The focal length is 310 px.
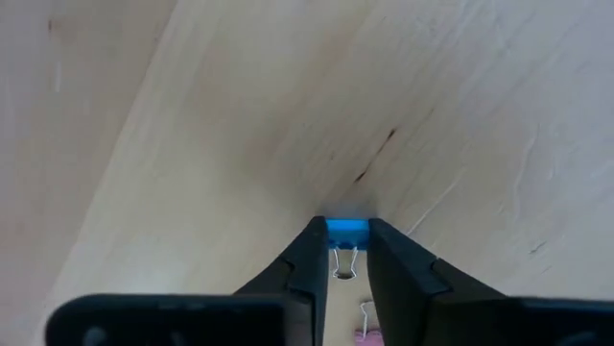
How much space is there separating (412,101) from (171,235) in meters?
0.088

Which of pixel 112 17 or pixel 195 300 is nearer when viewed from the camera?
pixel 195 300

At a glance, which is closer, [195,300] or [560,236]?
[195,300]

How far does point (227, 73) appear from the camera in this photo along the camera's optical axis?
0.282 ft

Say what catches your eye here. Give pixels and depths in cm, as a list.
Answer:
- small blue clip [346, 230]: 9.5 cm

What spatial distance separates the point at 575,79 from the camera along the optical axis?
3.12 inches

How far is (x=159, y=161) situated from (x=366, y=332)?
0.304 ft

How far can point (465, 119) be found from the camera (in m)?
0.085

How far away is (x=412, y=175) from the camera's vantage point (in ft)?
0.300

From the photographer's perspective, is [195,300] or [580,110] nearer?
[195,300]

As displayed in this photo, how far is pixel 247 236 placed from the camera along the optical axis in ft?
0.339

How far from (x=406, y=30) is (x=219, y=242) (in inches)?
3.36

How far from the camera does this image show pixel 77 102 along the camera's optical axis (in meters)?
0.093

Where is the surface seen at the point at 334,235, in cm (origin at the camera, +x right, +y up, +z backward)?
(0.8, -1.9, -9.7)

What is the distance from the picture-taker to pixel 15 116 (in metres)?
0.096

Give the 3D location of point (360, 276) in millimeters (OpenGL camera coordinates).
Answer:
(17, -34, -105)

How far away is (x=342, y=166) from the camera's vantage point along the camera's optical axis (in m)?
0.092

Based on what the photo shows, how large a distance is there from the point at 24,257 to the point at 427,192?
0.477ft
